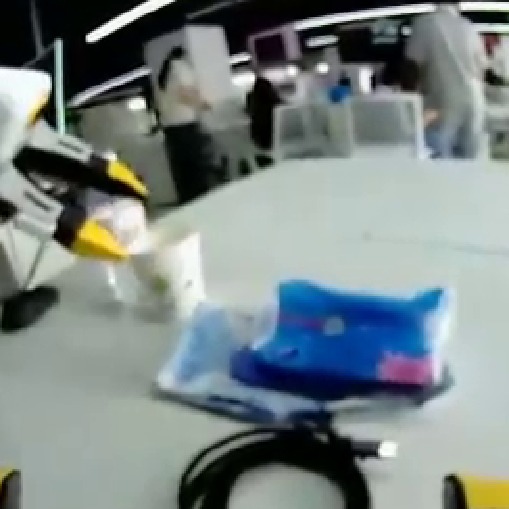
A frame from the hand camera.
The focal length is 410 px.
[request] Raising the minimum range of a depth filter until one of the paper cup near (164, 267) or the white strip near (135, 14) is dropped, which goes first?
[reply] The paper cup
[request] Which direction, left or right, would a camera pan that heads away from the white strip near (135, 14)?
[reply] Right
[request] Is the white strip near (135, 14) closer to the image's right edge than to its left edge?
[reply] No
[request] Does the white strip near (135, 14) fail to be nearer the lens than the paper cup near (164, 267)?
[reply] Yes
